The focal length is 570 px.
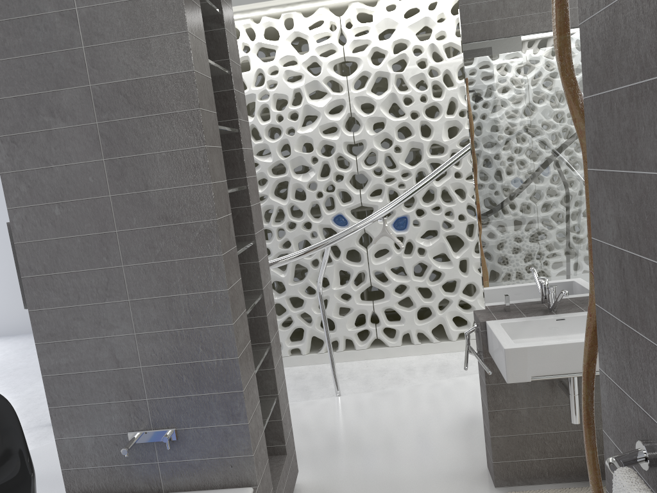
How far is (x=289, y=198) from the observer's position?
505 cm

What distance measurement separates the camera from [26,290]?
219 cm

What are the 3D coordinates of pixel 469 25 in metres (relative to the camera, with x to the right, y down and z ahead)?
(0.64, -1.00, 2.59)

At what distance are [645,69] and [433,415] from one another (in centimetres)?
313

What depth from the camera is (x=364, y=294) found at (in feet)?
17.7

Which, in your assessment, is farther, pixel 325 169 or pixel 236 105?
pixel 325 169

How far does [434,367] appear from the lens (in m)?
4.84

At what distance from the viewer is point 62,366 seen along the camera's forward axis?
223 centimetres

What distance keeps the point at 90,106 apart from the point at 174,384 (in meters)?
1.08

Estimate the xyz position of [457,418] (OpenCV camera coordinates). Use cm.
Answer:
(81, 108, 356)

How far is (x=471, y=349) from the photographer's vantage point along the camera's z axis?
8.88 feet

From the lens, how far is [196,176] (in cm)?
207

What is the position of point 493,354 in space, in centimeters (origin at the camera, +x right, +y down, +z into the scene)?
(74, 49, 257)

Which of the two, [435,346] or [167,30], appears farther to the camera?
[435,346]

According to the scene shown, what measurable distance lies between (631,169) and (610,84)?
154mm

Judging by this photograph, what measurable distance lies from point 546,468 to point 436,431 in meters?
0.78

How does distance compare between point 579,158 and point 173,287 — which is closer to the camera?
point 173,287

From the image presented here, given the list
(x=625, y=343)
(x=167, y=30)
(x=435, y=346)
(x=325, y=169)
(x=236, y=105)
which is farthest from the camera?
(x=325, y=169)

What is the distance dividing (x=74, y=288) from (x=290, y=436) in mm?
1378

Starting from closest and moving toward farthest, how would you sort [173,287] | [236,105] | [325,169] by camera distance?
[173,287] → [236,105] → [325,169]

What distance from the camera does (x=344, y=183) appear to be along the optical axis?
196 inches

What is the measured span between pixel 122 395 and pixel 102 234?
0.64m

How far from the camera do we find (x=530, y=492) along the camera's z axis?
8.86ft
